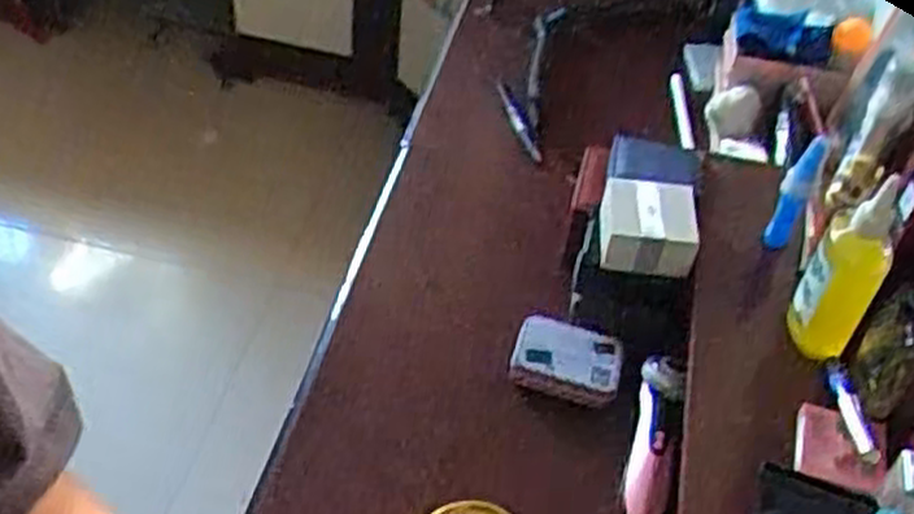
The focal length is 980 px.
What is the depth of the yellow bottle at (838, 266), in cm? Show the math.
Opposite edges: (899, 174), (800, 353)
Actual size ≈ 15.5 cm
Size in pixels = √((899 - 800)² + (353 - 174)²) = 205 px
Distance from the camera = focal length · actual size / size in pixels = 980 · 15.5 / 205 = 74.1 cm
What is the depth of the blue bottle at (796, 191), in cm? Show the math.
Opposite edges: (823, 134), (767, 248)
Actual size ≈ 11.0 cm
Size in pixels = √((823 - 767)² + (248 - 134)²) = 127 px
Distance from the camera = focal length · actual size / size in pixels = 980 · 11.0 / 127 = 84.9 cm
